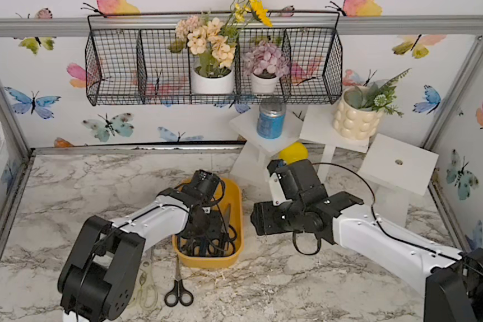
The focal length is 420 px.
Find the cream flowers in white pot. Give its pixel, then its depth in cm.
(211, 45), 82.2 cm
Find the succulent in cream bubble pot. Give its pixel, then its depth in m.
(360, 110), 0.875 m
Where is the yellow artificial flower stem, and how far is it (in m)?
(249, 0), 0.833 m
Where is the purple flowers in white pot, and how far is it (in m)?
(265, 63), 0.896 m
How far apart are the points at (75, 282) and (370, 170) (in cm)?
70.9
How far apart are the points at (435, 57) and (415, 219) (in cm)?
40.3
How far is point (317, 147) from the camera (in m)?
1.074
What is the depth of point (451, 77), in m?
1.086
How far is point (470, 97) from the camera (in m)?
1.076
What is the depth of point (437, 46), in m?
1.018
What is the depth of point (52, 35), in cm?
100.4
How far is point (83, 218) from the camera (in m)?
1.088
